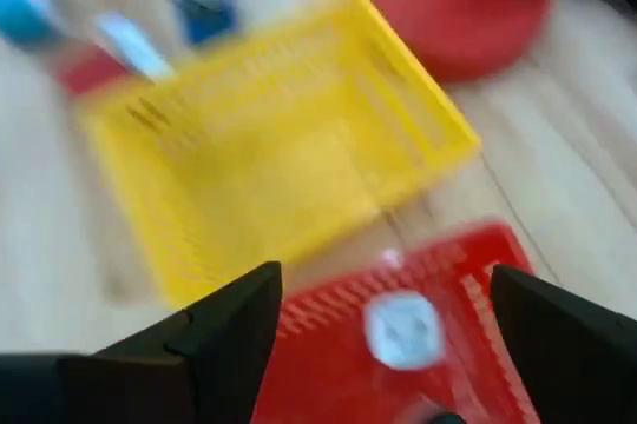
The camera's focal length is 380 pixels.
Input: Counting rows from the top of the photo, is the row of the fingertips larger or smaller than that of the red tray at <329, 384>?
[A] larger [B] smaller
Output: [B] smaller
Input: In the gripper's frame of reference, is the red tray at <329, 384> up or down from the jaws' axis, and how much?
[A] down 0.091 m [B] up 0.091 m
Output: [A] down 0.091 m
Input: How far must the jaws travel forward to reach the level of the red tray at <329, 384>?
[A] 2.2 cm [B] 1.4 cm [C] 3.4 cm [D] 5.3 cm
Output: [D] 5.3 cm
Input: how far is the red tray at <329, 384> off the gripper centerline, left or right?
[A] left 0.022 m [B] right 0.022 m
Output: [A] left 0.022 m
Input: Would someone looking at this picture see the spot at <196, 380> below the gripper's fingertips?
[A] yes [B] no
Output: [A] yes
